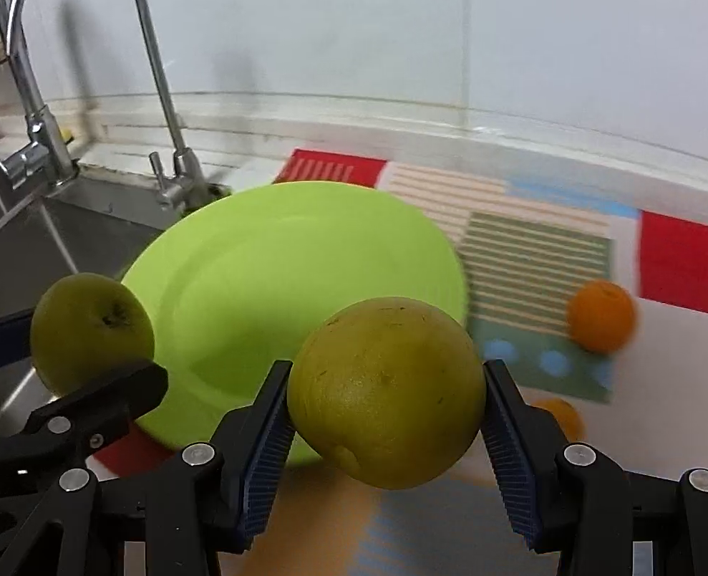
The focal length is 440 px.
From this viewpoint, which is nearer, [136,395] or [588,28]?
[136,395]

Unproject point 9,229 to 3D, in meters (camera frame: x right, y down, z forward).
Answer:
(-0.437, -0.061, 0.429)

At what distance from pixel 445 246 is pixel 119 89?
0.459m

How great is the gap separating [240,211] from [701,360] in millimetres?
329

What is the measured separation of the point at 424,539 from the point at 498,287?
0.516ft

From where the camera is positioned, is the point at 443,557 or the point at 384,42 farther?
the point at 384,42

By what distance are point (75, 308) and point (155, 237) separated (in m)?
0.262

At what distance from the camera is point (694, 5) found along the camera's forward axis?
7.00 inches

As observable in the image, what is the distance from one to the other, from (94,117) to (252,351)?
1.559ft

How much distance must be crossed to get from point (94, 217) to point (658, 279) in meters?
0.517

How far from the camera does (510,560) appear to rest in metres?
0.153

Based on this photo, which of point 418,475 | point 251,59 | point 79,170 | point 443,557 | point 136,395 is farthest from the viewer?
point 79,170

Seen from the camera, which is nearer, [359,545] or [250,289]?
[359,545]

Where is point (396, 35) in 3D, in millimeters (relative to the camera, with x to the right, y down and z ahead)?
(30, -190, 294)

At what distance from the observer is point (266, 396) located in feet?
0.325

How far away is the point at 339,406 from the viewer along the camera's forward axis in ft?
0.294

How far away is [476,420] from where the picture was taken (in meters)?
0.095

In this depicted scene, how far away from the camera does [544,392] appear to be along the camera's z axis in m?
0.209

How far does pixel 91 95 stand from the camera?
1.605 feet

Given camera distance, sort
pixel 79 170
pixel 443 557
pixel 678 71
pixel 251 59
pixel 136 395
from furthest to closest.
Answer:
pixel 79 170
pixel 251 59
pixel 678 71
pixel 443 557
pixel 136 395

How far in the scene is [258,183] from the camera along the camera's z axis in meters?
0.384

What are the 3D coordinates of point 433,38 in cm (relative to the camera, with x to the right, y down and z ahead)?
(5.7, -18.3, 28.5)

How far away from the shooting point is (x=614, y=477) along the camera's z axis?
0.064 metres
